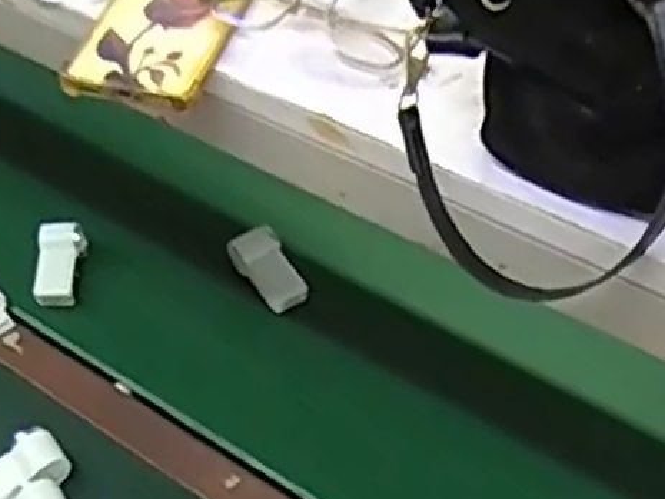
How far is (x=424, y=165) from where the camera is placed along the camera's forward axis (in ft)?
1.704

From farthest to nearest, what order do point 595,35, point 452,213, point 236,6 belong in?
point 236,6 > point 452,213 > point 595,35

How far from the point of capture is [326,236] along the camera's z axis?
43.44 inches

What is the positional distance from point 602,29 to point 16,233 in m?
0.858

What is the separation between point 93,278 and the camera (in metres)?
1.111

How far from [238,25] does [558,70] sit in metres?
0.208

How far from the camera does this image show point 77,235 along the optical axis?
1.127 m

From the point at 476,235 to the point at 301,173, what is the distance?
108 millimetres

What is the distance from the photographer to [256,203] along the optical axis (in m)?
1.106

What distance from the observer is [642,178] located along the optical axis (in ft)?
1.508

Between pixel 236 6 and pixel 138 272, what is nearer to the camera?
pixel 236 6

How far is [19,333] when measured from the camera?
41.76 inches

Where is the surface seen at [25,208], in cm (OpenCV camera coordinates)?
(-35.9, -4.9, 119.1)

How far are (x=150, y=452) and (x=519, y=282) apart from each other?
53.3cm

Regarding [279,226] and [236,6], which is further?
[279,226]

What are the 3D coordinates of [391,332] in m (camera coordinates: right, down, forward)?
(0.061, 0.087, 1.094)

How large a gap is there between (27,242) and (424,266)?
43.9cm

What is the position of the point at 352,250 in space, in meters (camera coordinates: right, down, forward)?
(0.021, 0.002, 1.103)

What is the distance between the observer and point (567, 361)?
1044 millimetres

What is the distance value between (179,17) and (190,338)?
1.711 ft

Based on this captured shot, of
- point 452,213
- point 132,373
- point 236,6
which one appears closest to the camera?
point 452,213

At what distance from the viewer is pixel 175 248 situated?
112.5 cm

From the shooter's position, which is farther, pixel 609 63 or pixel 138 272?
pixel 138 272
